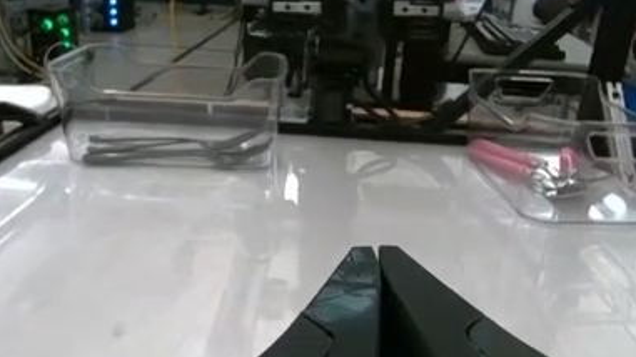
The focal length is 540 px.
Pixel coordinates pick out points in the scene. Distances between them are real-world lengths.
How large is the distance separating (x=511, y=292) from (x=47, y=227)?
1.233 feet

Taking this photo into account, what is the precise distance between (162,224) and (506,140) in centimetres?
45.1

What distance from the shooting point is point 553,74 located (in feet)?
2.432

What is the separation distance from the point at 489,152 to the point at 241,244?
14.43 inches

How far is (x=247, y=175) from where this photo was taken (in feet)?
1.875

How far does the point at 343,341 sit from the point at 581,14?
74.5cm

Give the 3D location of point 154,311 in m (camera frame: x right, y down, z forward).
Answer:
(-0.109, 0.088, 0.358)

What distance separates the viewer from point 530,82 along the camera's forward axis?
75.3 centimetres

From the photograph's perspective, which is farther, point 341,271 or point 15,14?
point 15,14

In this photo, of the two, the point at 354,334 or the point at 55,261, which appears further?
the point at 55,261

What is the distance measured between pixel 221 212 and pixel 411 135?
32.7cm

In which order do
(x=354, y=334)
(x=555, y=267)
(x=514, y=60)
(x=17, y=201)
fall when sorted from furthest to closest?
(x=514, y=60) → (x=17, y=201) → (x=555, y=267) → (x=354, y=334)

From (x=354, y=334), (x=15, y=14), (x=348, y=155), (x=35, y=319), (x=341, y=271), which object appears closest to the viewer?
(x=354, y=334)

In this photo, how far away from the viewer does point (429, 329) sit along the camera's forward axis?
2.77 inches

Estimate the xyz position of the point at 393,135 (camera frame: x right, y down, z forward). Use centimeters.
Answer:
(10.0, -5.6, 72.1)

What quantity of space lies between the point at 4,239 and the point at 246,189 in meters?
0.214

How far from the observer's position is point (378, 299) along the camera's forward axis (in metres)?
0.082

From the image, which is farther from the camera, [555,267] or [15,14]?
[15,14]

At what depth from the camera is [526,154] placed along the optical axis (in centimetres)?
65.8

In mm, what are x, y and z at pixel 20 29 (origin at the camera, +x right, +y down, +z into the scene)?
(-2072, -1041, 3774)

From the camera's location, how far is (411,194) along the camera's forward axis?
555mm

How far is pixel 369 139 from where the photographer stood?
70.8 centimetres

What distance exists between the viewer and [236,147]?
0.620m
